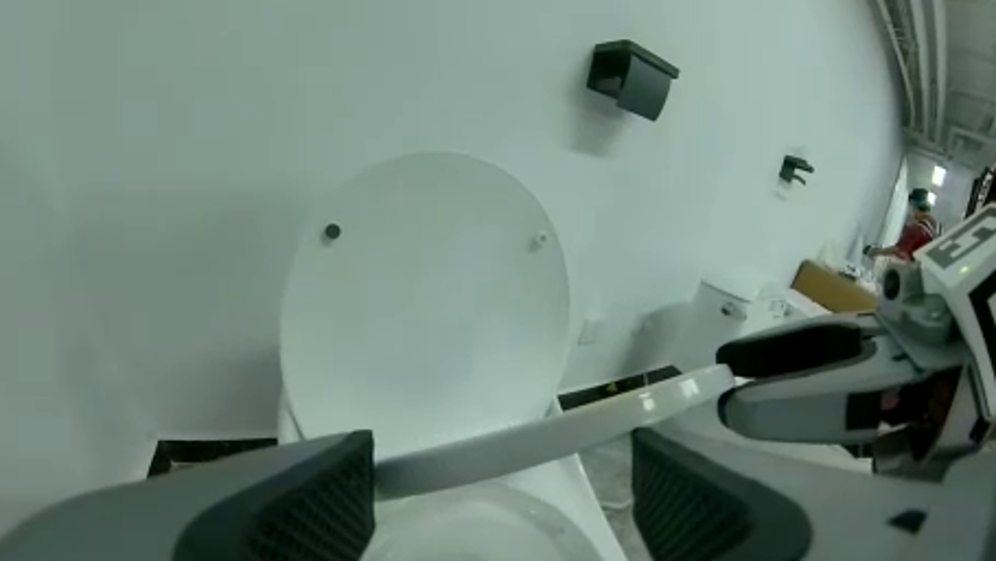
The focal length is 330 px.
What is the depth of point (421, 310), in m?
0.379
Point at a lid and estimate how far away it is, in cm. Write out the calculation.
Location: (427, 296)
Edge pixels: (280, 333), (564, 267)
Apparent size = √((564 − 280)² + (333 − 267)²) = 292 px
True size ≈ 35.0 cm
Depth = focal length × true size / apparent size = 330 × 35.0 / 292 = 39.6 cm
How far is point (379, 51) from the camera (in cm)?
48.1
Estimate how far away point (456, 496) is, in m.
0.391
